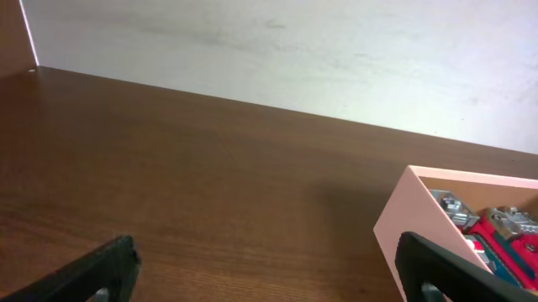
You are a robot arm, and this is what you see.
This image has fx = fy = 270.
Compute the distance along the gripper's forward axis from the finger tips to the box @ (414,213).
14.5 cm

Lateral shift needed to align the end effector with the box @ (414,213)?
14.4 cm to the right

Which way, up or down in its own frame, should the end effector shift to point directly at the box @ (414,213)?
down

